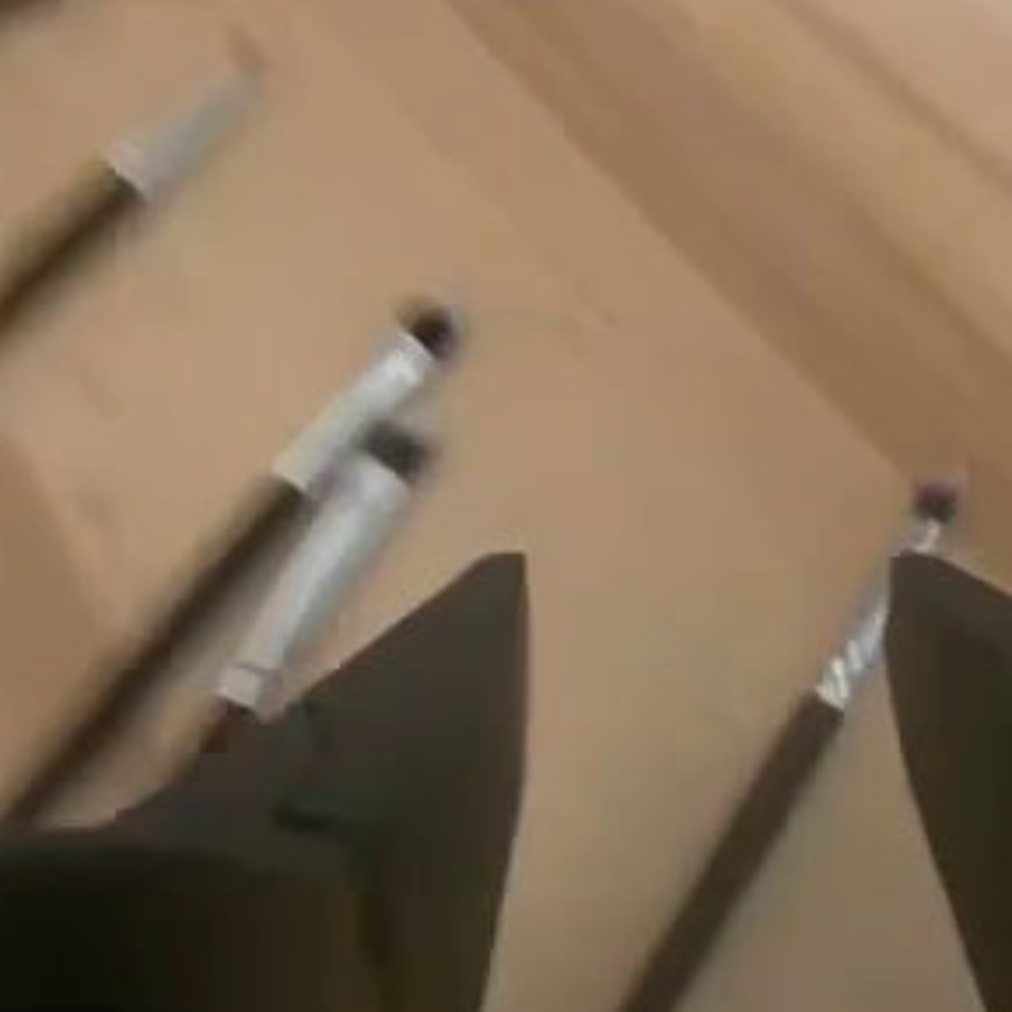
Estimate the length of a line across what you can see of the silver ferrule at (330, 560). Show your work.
Actual size ~ 4.0 cm
Opposite edges: (241, 705), (387, 470)
Size in the image = sqrt((387 - 241)**2 + (705 - 470)**2) = 277 px
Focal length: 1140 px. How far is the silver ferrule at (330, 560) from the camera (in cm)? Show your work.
Distance from the camera = focal length * actual size / size in the image = 1140 * 4.0 / 277 = 16.5 cm
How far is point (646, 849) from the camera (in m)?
0.152
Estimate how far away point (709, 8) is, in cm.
21.0
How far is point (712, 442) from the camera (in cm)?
17.5
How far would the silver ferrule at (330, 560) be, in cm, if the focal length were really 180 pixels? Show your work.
Distance from the camera = focal length * actual size / size in the image = 180 * 4.0 / 277 = 2.6 cm
